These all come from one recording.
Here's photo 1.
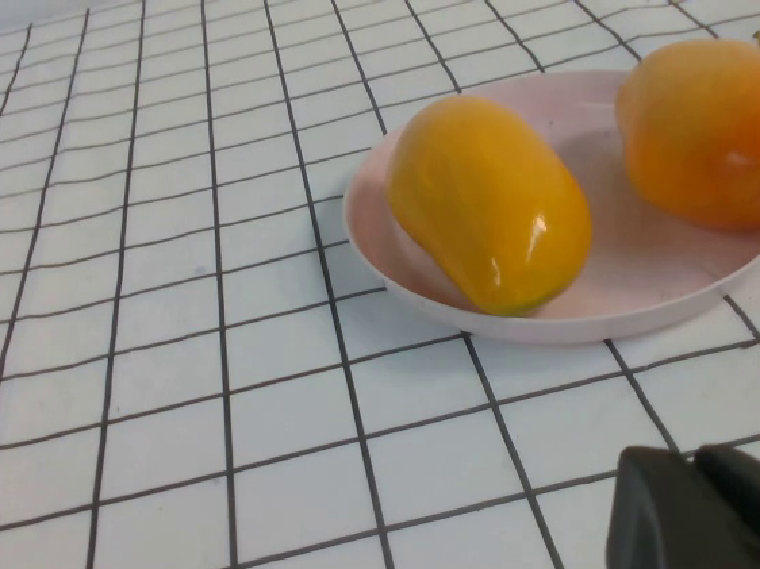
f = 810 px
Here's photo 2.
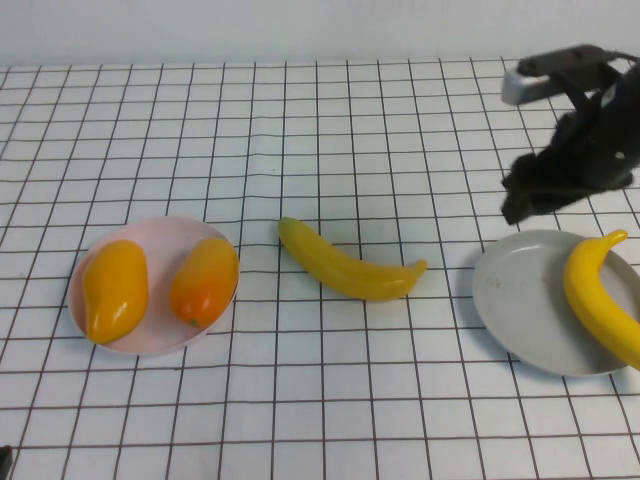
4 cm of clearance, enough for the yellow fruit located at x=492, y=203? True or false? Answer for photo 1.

False.

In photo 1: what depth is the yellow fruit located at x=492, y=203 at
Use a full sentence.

From where the picture was taken, the yellow fruit located at x=492, y=203 is about 28.5 cm away.

